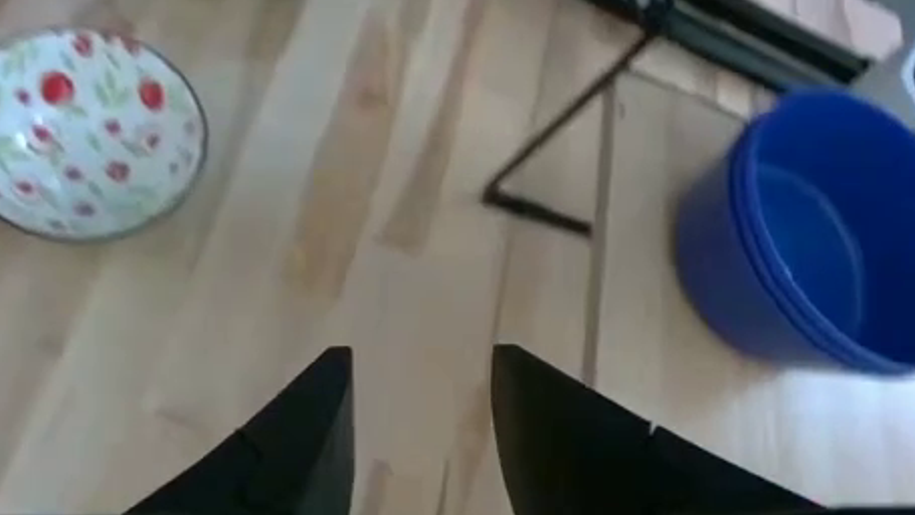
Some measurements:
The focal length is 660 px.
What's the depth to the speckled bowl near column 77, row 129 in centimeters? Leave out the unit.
36.8

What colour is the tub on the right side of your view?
The tub is blue.

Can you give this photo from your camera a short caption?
Gripper above a wooden tabletop

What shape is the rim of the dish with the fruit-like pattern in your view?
Its rim is round.

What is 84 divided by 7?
It's 12

